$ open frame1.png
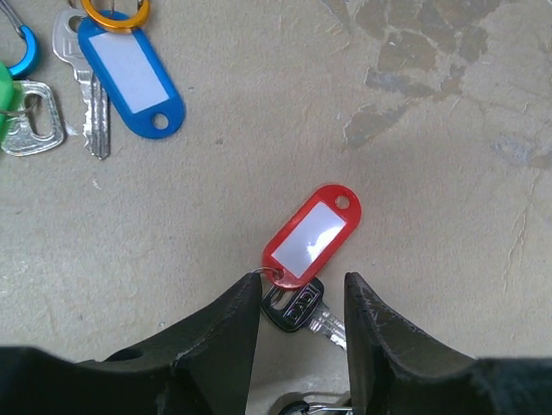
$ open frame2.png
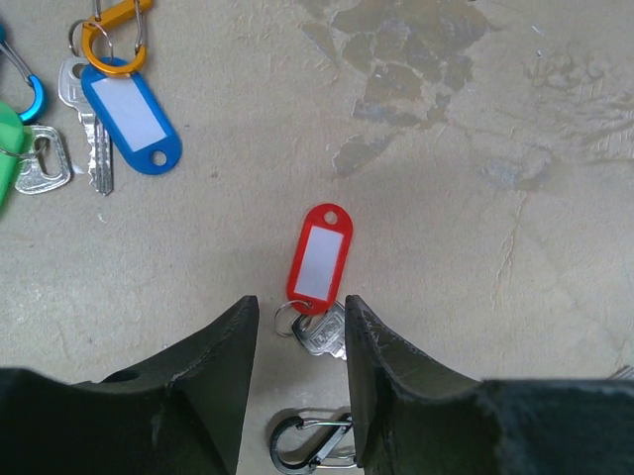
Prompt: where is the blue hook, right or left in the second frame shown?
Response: Left.

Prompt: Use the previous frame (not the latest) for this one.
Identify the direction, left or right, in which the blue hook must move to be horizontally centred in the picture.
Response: Right.

